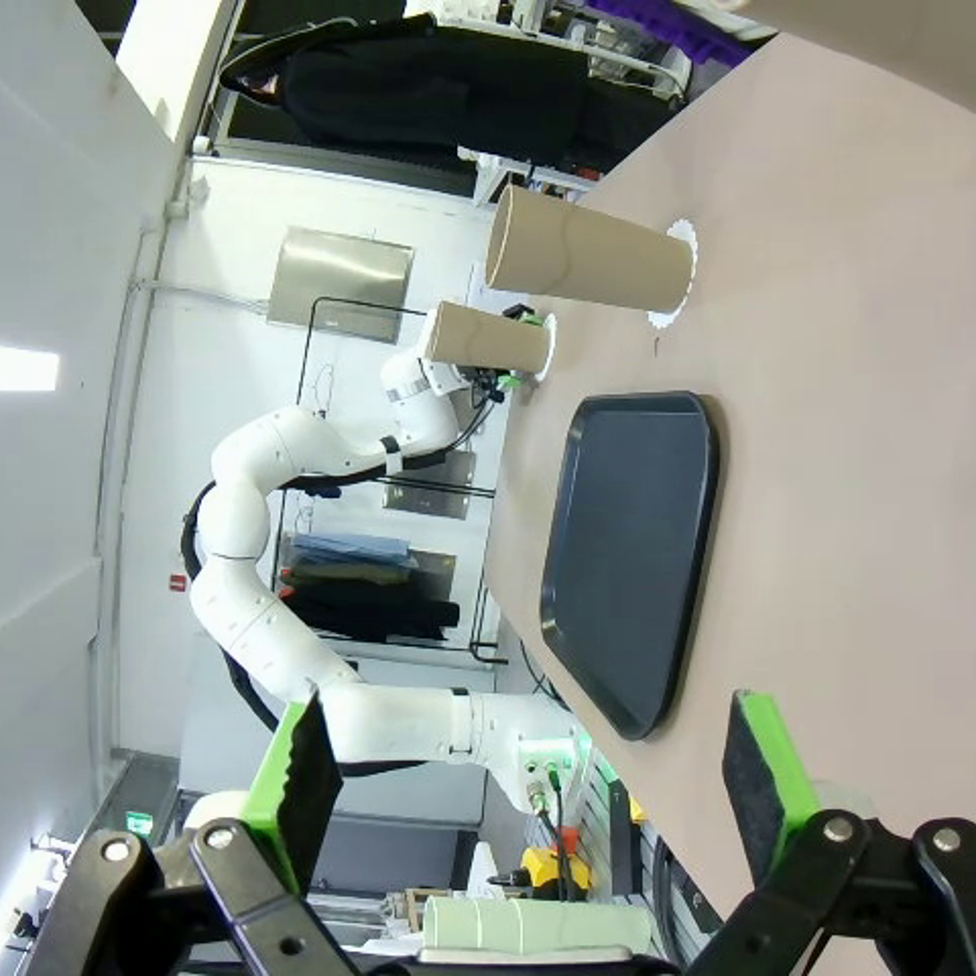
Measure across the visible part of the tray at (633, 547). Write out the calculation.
Actual size ≈ 26.4 cm
Opposite edges: (602, 713), (656, 392)
Size in the image = √((656 - 602)² + (713 - 392)²) = 326 px
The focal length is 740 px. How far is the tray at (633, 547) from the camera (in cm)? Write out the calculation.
Distance from the camera = focal length · actual size / size in the image = 740 · 26.4 / 326 = 59.9 cm
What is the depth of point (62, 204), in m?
2.62
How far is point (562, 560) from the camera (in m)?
0.78
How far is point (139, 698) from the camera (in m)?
4.20
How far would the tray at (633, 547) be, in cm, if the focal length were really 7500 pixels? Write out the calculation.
Distance from the camera = focal length · actual size / size in the image = 7500 · 26.4 / 326 = 607.4 cm
